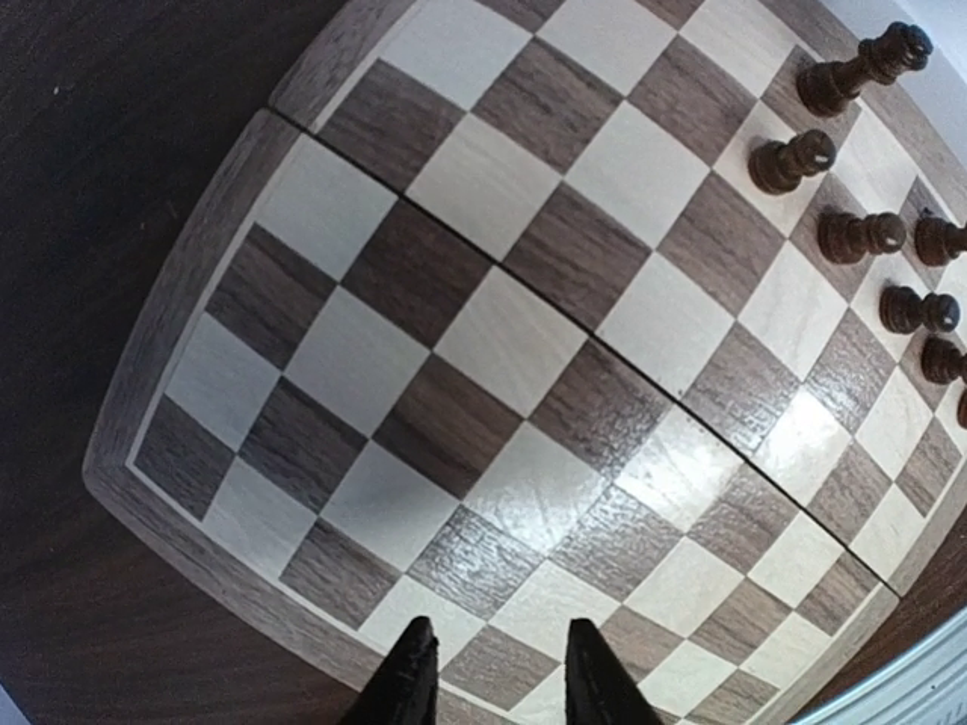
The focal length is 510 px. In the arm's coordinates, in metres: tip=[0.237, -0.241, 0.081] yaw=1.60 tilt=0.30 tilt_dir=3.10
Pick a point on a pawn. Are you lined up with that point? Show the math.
Pawn: pixel (780, 165)
Where the gripper would land: (499, 543)
Offset right in the image ≈ 0.075 m
Offset up in the image ≈ 0.107 m
Image right, in the arm's axes = (cos(yaw), sin(yaw)) = (cos(1.60), sin(1.60)) = (-0.029, 1.000)
Image up, in the arm's axes = (-sin(yaw), cos(yaw)) = (-1.000, -0.029)
Move = offset right × image right + offset up × image up = 0.075 × (-0.029, 1.000) + 0.107 × (-1.000, -0.029) = (-0.109, 0.072) m
Target = tip + move = (0.237, -0.241) + (-0.109, 0.072) = (0.128, -0.169) m
Length of the move = √((-0.109)² + 0.072²) = 0.131 m
Lined up (within 0.02 m)? 0.131 ≥ 0.02, so no
